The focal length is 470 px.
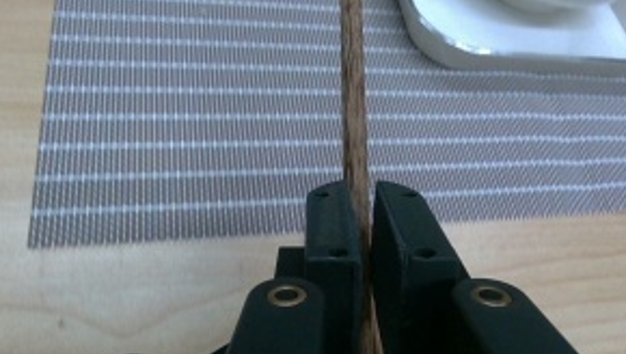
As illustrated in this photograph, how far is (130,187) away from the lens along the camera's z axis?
162mm

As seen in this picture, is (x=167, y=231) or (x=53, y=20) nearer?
(x=167, y=231)

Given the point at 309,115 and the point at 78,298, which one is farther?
the point at 309,115

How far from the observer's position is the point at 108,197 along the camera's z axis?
0.522 ft

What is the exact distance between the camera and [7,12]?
190 millimetres

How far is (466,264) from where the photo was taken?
0.174 metres

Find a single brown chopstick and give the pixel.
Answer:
[353, 89]

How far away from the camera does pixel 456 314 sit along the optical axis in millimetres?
70

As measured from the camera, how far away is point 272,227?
0.165 meters

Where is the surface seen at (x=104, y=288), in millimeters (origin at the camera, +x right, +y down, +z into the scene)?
(-65, 35, 144)

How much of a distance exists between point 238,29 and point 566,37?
174 mm

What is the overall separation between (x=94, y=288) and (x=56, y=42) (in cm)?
10.3

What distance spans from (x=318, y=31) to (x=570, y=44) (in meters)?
0.138

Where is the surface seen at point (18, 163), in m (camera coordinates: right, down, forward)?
(-0.099, -0.005, 0.159)

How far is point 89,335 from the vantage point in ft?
0.447

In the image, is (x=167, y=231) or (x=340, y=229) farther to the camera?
(x=167, y=231)

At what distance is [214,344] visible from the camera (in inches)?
5.59

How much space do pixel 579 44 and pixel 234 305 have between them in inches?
8.93
